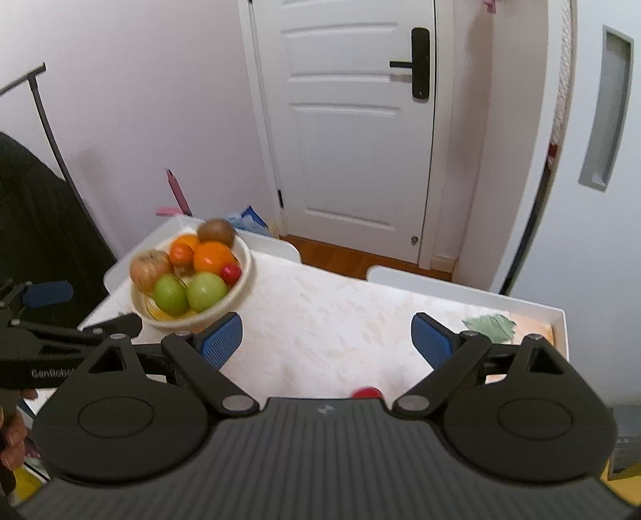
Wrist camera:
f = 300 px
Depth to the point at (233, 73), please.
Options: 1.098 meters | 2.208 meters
1.098 meters
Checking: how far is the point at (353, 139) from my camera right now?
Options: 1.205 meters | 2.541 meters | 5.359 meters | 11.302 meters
1.205 meters
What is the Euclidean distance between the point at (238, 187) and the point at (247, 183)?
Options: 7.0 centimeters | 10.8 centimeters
7.0 centimeters
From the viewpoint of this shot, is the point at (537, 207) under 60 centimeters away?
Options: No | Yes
Yes
